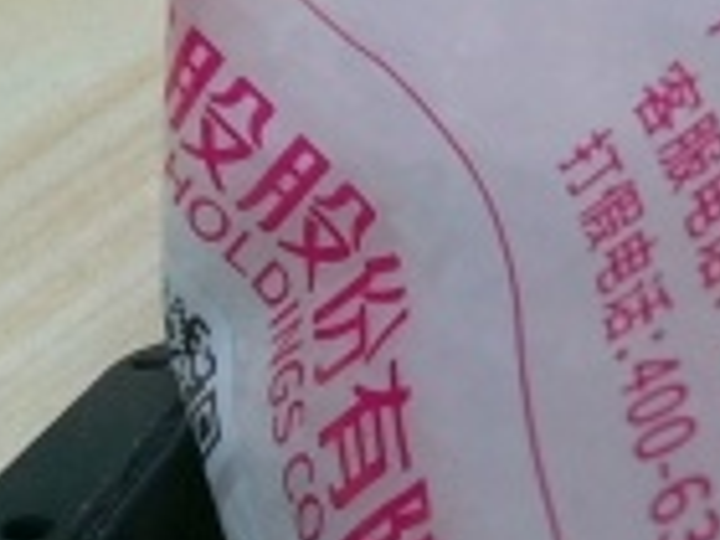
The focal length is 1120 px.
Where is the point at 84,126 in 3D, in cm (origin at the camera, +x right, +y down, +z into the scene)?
(-3.0, -1.6, 13.8)

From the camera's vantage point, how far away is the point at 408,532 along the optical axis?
7.2 centimetres

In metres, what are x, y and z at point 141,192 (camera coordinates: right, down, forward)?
(-0.023, -0.008, 0.132)

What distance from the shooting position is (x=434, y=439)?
0.239ft

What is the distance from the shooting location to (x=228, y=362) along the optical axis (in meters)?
0.088

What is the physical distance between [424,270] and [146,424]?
26 mm

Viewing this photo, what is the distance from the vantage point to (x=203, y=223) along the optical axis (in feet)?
0.292

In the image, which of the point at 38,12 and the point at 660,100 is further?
the point at 38,12

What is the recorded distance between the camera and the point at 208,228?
0.292 ft

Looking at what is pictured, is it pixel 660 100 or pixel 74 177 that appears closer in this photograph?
pixel 660 100

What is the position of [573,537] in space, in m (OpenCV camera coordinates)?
(0.013, 0.016, 0.064)

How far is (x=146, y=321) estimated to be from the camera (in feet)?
0.402

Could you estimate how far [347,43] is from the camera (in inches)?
3.30

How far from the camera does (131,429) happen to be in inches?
3.47

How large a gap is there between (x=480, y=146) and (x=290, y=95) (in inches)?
0.61

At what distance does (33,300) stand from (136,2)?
43 mm

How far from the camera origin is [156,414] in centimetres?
9.0

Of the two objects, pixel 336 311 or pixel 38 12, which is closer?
pixel 336 311
